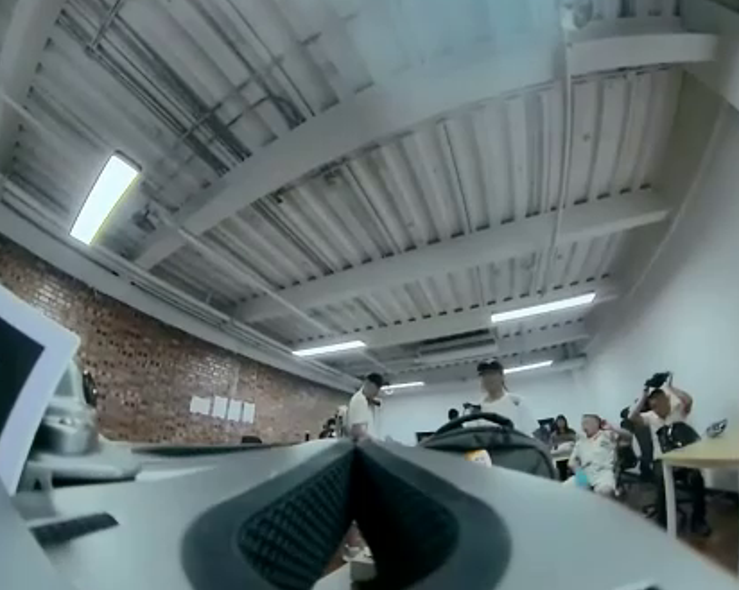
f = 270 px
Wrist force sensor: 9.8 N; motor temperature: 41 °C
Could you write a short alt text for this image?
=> A wide-angle view from a gripper at desk level shows people in a room with a ribbed ceiling and a brick wall.
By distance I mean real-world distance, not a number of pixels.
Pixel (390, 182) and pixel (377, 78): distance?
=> Best guess: 76 cm.
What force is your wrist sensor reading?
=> 9.8 N
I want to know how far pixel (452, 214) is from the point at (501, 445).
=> Around 212 cm, point to point.
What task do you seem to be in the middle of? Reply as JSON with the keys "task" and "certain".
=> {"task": "unclear; the gripper is at a pale work surface facing a dark bag-like object, with nothing clearly held", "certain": false}
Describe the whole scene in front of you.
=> I'm looking across a pale surface, with two dark textured gripper fingers at the bottom of my view and a dark bag-like object just beyond them. Several people are standing or sitting further back, between a brick wall on the left and a plain white wall on the right. Overhead is a ribbed ceiling with beams, pipes and long bright lights.
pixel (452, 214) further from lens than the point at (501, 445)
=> yes
